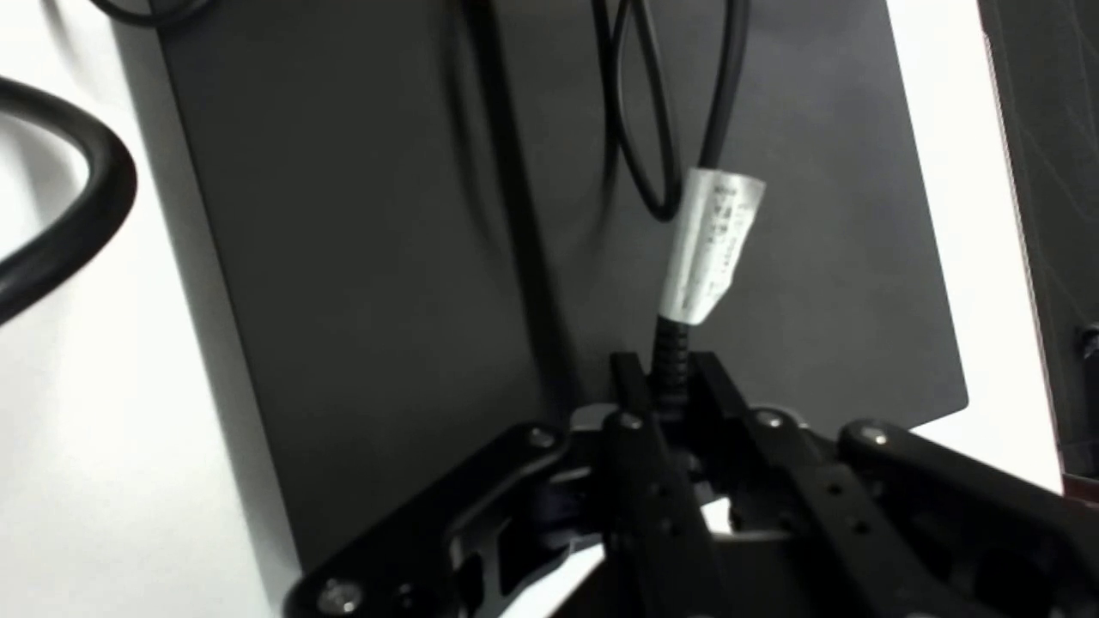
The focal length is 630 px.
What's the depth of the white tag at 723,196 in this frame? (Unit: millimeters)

The depth is 146 millimeters.

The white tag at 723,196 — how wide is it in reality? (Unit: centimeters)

I'd put it at 1.6 centimeters.

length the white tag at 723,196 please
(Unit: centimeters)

Approximately 3.7 centimeters.

